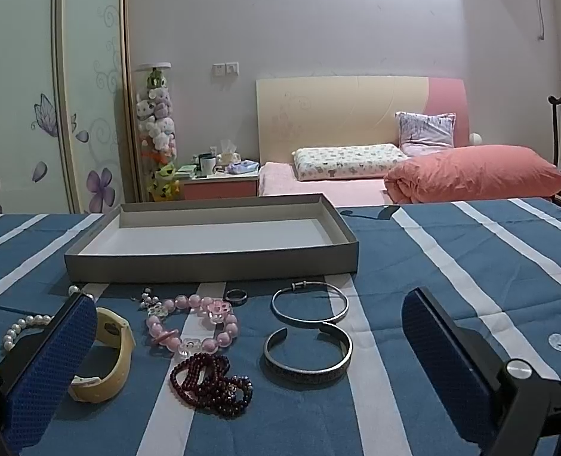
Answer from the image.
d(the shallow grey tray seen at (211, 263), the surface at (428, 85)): 234 cm
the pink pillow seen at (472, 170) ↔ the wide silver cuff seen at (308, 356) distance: 122 cm
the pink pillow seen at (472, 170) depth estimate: 123 cm
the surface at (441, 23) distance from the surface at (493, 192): 162 cm
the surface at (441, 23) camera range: 212 cm
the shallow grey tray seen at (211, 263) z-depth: 37 cm
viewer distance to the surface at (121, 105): 215 cm
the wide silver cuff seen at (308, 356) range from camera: 27 cm
